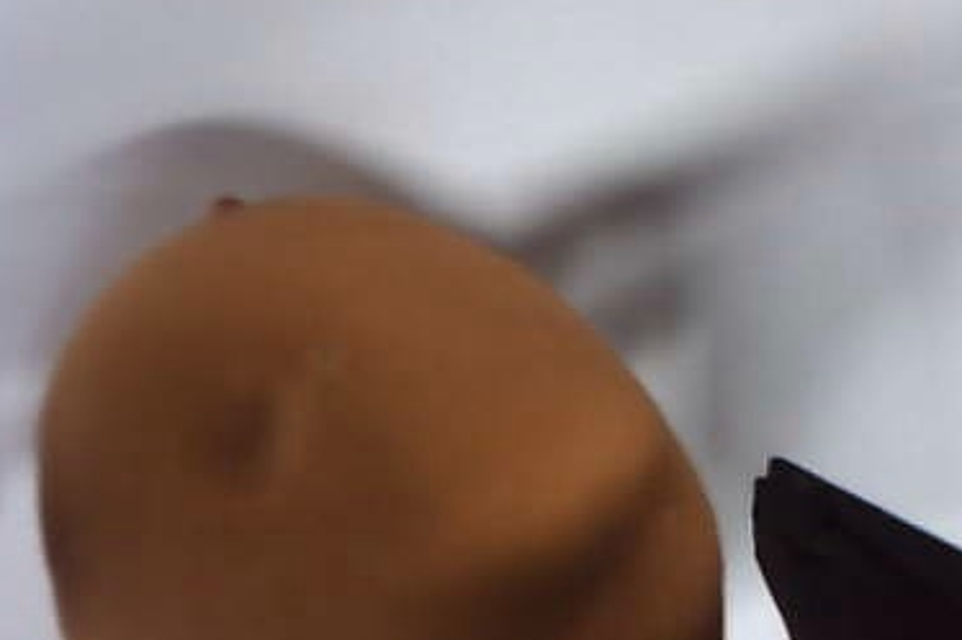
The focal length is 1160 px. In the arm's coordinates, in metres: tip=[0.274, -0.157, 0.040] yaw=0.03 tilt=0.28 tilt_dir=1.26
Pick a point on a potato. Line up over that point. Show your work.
Potato: pixel (384, 543)
Spot straight below the gripper: (366, 504)
Gap right in the picture ≈ -0.003 m
Gap up in the picture ≈ 0.010 m (measured in the arm's xy plane; from this camera angle, the point appears below the landing spot)
Picture right, in the arm's axes = (cos(yaw), sin(yaw)) = (cos(0.03), sin(0.03)) = (1.000, 0.030)
Picture up, in the arm's axes = (-sin(yaw), cos(yaw)) = (-0.030, 1.000)
Move = gap right × picture right + gap up × picture up = -0.003 × (1.000, 0.030) + 0.010 × (-0.030, 1.000) = (-0.003, 0.010) m
Goal = tip + move = (0.274, -0.157) + (-0.003, 0.010) = (0.271, -0.147) m
Length of the move = √((-0.003)² + 0.010²) = 0.010 m
Lined up before moving (within 0.02 m)? 0.010 < 0.02, so yes
